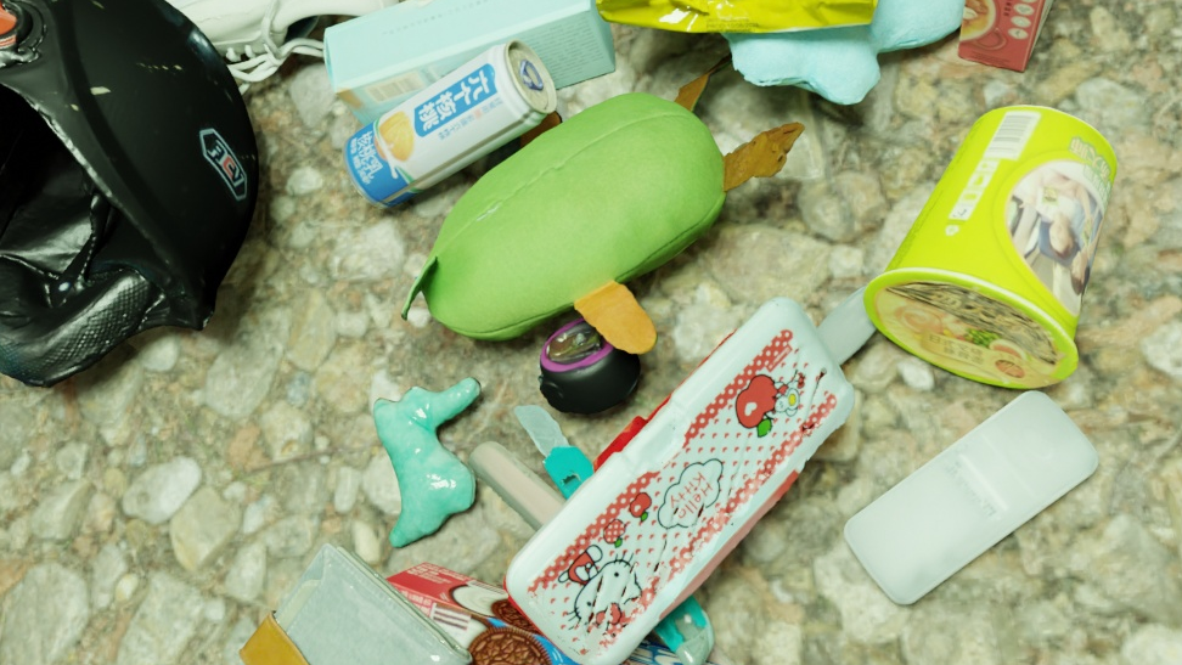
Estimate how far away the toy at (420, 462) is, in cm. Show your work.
Edges: (414, 387), (414, 542)
Real size ≈ 9.4 cm
Size in the image = 542 − 387 = 155 px
Focal length ≈ 1120 px
Distance = focal length × real size / size in the image = 1120 × 9.4 / 155 = 67.9 cm
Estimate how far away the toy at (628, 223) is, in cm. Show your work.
Edges: (723, 58), (524, 333)
Real size ≈ 20.1 cm
Size in the image = √((723 − 524)² + (333 − 58)²) = 339 px
Distance = focal length × real size / size in the image = 1120 × 20.1 / 339 = 66.4 cm
